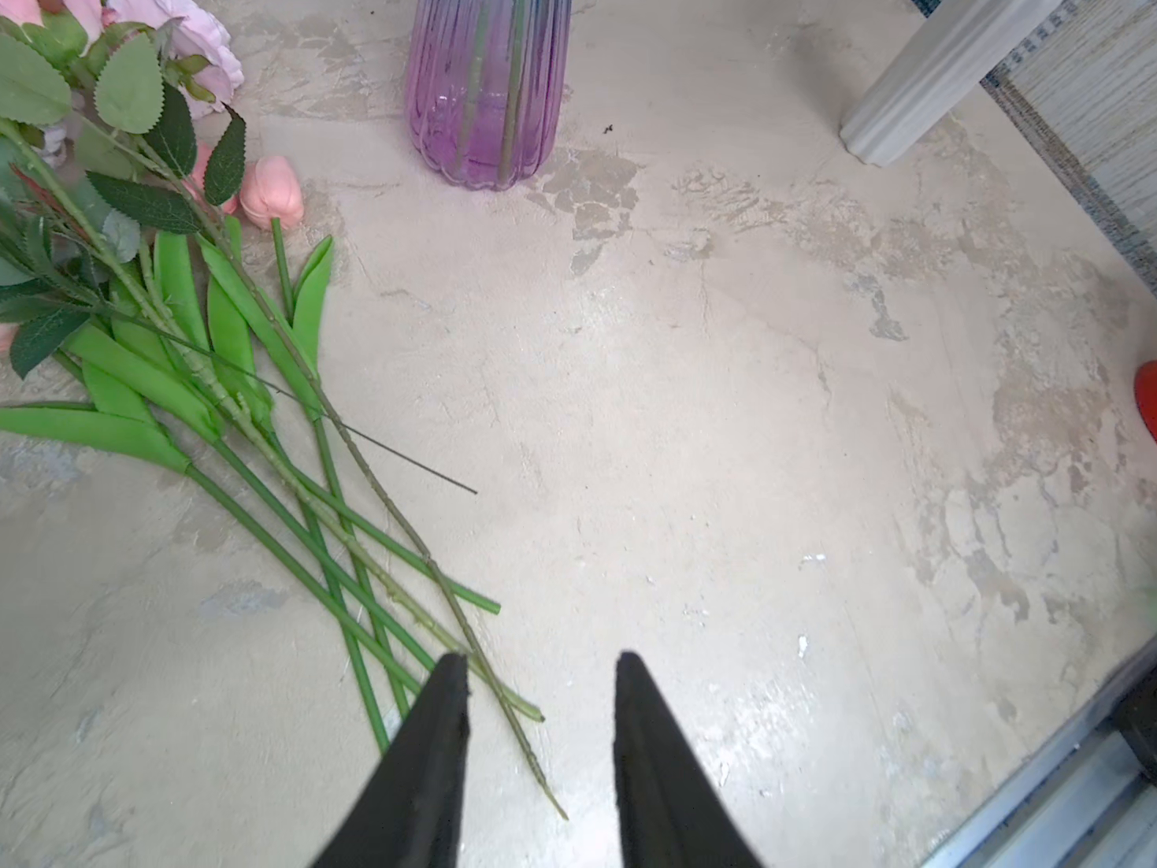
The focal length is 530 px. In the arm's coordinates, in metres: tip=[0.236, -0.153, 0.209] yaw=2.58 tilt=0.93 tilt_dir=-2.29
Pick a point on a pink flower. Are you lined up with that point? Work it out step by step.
Pink flower: at (137, 3)
Spot straight below the gripper: (469, 662)
Error right in the picture ≈ -0.207 m
Error up in the picture ≈ 0.309 m
Picture right, in the arm's axes = (cos(yaw), sin(yaw)) = (cos(2.58), sin(2.58)) = (-0.846, 0.533)
Picture up, in the arm's axes = (-sin(yaw), cos(yaw)) = (-0.533, -0.846)
Move = error right × picture right + error up × picture up = -0.207 × (-0.846, 0.533) + 0.309 × (-0.533, -0.846) = (0.010, -0.372) m
Target = tip + move = (0.236, -0.153) + (0.010, -0.372) = (0.246, -0.525) m
Distance to move = √(0.010² + (-0.372)²) = 0.372 m
Lined up (within 0.02 m)? 0.372 ≥ 0.02, so no
